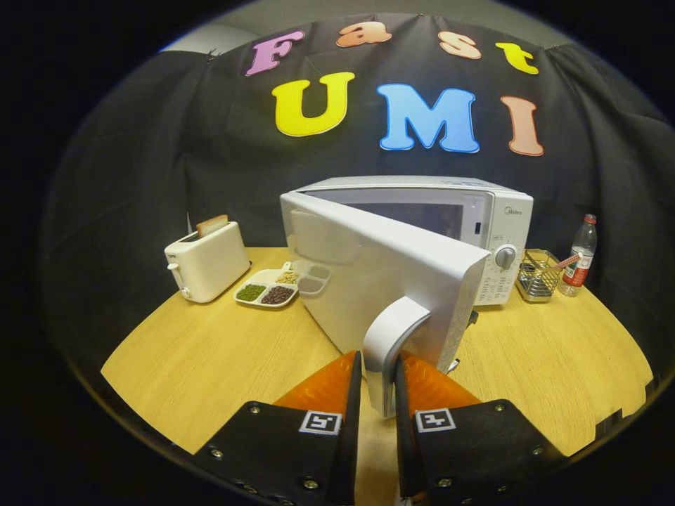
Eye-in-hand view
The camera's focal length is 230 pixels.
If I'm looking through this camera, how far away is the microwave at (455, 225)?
30.6cm.
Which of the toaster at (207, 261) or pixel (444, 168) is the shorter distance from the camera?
The toaster at (207, 261).
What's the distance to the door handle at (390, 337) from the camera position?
11.4cm.
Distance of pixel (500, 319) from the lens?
29.9cm.
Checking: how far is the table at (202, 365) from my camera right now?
29.5cm.
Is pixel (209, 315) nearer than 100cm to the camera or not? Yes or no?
Yes.
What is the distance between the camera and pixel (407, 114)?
60.6cm.
